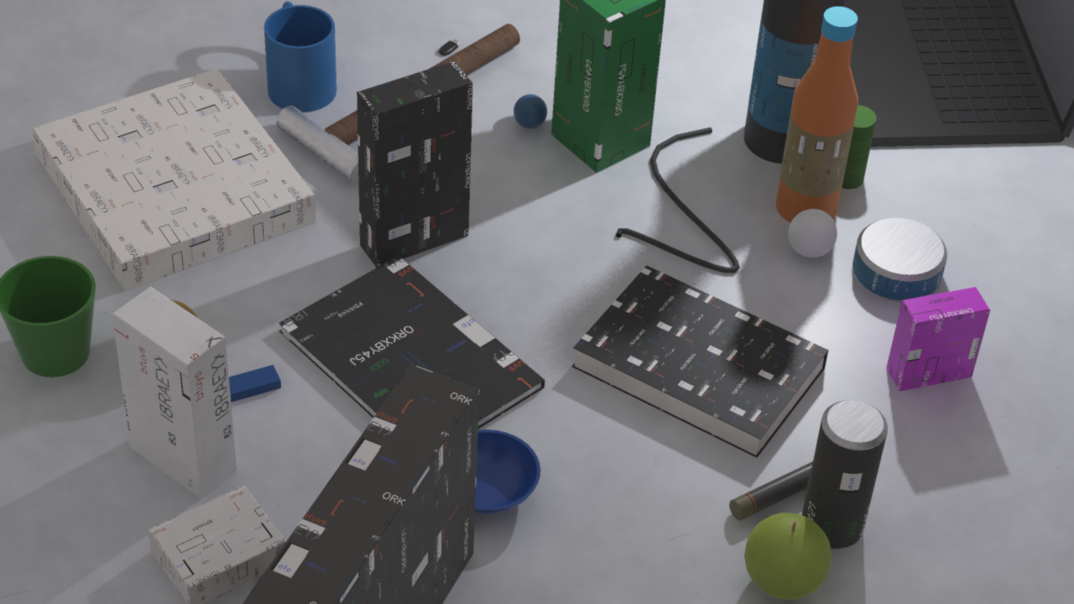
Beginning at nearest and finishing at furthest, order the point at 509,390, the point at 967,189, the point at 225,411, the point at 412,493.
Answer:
the point at 412,493
the point at 225,411
the point at 509,390
the point at 967,189

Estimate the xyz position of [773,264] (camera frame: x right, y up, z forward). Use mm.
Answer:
(224, 35, 2007)

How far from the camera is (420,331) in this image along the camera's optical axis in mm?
1909

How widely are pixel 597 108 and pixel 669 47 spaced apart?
0.232 meters

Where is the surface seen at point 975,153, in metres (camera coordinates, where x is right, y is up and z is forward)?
(0.442, 0.150, 2.136)

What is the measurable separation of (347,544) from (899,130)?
0.884 metres

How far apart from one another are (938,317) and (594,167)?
408 millimetres

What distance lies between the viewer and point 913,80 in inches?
86.43

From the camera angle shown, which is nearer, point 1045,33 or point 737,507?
point 737,507

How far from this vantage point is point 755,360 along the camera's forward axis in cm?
188.2

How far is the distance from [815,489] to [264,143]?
25.93 inches

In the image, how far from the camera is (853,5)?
2.282m

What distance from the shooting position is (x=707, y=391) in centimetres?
185.3

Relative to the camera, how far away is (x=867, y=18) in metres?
2.266

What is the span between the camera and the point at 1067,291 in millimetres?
1999

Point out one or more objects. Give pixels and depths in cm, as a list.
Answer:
- ball (812, 233): 198.4 cm

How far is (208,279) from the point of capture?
1.959 m

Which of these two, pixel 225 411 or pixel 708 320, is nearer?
pixel 225 411
